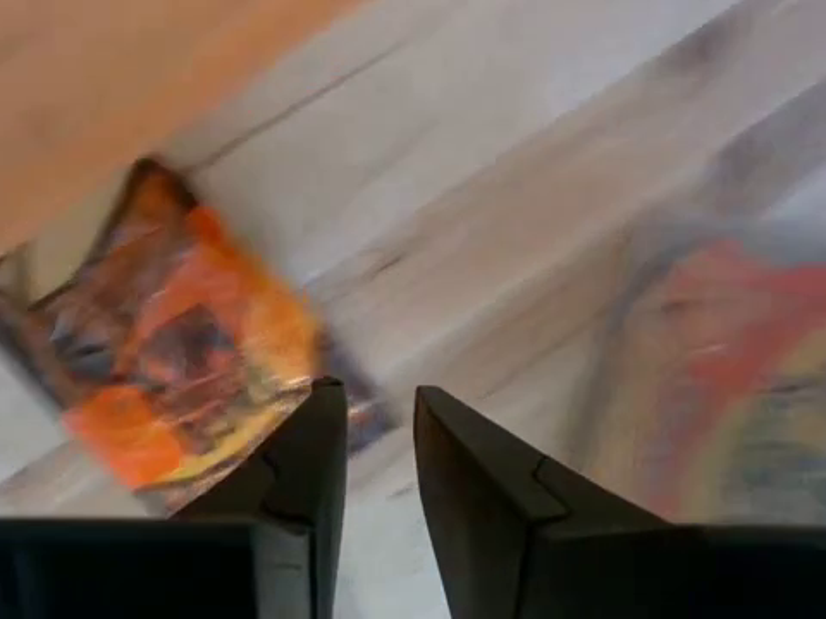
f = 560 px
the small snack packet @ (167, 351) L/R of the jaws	Left.
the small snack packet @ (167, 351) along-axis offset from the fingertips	4 cm.
